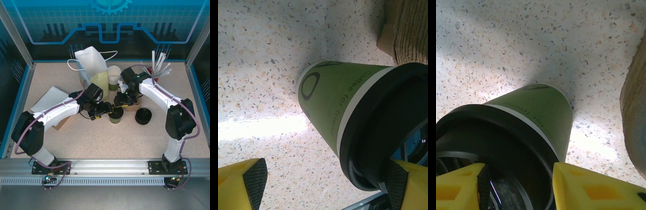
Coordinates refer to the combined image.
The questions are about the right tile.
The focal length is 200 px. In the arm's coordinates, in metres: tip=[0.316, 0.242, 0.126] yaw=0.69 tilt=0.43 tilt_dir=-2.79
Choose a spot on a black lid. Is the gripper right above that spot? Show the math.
Black lid: pixel (492, 136)
Spot straight below the gripper: (520, 171)
Offset right in the picture ≈ -0.012 m
Offset up in the picture ≈ 0.018 m
Picture right, in the arm's axes = (cos(yaw), sin(yaw)) = (cos(0.69), sin(0.69)) = (0.771, 0.637)
Picture up, in the arm's axes = (-sin(yaw), cos(yaw)) = (-0.637, 0.771)
Move = offset right × picture right + offset up × picture up = -0.012 × (0.771, 0.637) + 0.018 × (-0.637, 0.771) = (-0.021, 0.006) m
New position = tip + move = (0.316, 0.242) + (-0.021, 0.006) = (0.295, 0.248) m
Length of the move = √((-0.021)² + 0.006²) = 0.022 m
Lined up (within 0.02 m)? 0.022 ≥ 0.02, so no
